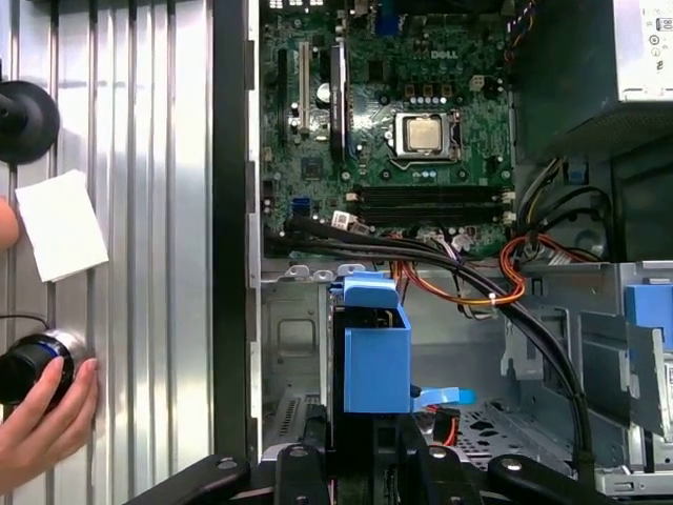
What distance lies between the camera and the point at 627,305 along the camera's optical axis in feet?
0.829

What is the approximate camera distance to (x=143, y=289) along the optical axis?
0.410 meters

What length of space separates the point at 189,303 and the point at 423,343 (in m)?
0.234

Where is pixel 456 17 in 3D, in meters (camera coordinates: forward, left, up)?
(0.401, -0.117, 0.234)

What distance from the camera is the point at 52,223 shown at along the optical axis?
0.407m

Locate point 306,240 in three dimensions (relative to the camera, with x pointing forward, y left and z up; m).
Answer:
(0.341, 0.025, 0.014)

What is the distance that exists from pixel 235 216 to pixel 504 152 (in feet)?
0.948

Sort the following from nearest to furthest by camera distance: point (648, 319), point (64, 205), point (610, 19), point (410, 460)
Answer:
point (410, 460), point (648, 319), point (610, 19), point (64, 205)

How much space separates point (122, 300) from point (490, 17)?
45.1 centimetres

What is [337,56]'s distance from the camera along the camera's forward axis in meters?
0.337

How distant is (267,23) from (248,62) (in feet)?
0.632

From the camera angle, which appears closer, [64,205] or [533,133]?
[533,133]

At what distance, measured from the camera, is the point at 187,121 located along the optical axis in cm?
41.7

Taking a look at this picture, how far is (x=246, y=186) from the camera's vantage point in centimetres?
24.6

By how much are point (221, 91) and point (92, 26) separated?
28.9 cm

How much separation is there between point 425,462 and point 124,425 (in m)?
0.396

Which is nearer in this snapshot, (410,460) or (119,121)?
(410,460)

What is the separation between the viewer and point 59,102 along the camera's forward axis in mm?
417

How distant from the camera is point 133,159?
416 mm

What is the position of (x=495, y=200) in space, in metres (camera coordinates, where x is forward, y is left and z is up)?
(0.397, -0.152, 0.055)

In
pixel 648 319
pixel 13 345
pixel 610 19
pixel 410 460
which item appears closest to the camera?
pixel 410 460

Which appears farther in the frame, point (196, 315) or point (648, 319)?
point (196, 315)

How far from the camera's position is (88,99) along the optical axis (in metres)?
0.418
